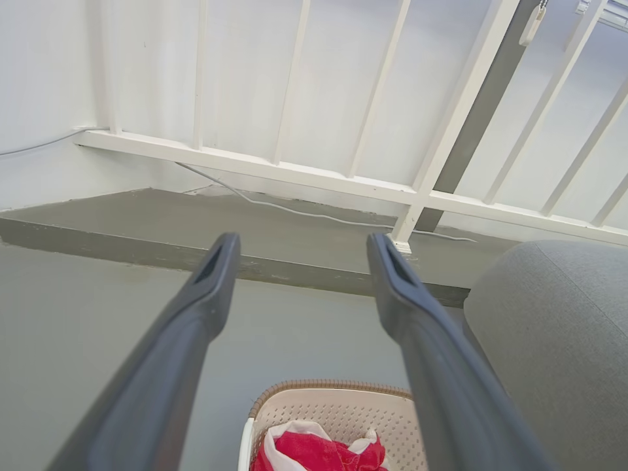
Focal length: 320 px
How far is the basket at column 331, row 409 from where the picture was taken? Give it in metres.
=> about 0.497 m
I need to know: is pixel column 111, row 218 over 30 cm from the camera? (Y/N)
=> Y
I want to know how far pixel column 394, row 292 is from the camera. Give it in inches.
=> about 3.0 in
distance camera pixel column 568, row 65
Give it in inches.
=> about 28.1 in
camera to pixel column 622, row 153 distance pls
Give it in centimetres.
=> about 109.3 cm
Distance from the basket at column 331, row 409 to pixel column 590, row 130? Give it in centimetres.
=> about 119.0 cm
